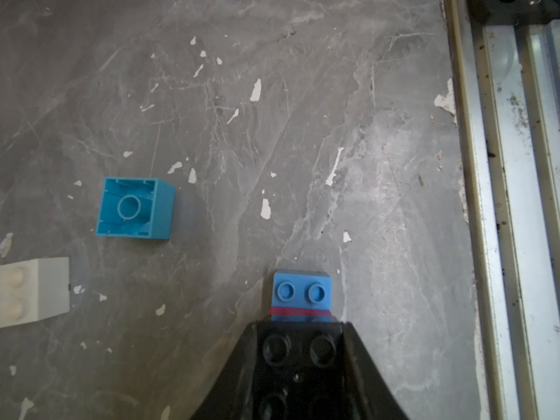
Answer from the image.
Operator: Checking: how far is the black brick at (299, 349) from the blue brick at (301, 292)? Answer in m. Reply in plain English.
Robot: The actual distance between the black brick at (299, 349) and the blue brick at (301, 292) is close to 0.032 m.
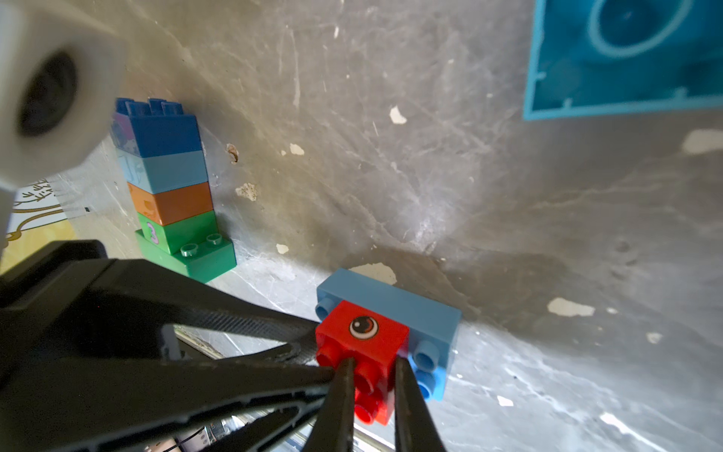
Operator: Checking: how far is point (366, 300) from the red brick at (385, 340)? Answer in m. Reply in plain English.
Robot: The actual distance between point (366, 300) and the red brick at (385, 340) is close to 0.018 m.
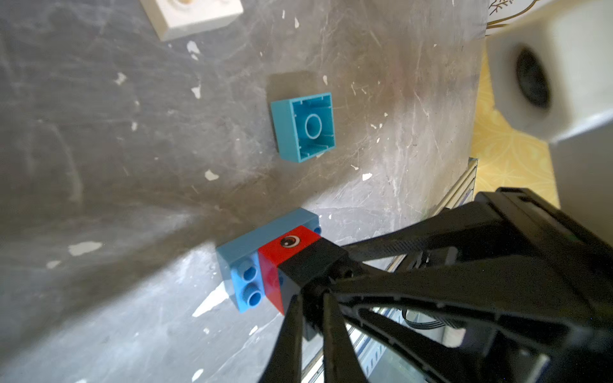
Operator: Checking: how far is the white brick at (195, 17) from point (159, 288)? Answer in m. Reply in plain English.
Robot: The actual distance between the white brick at (195, 17) and point (159, 288) is close to 0.113 m.
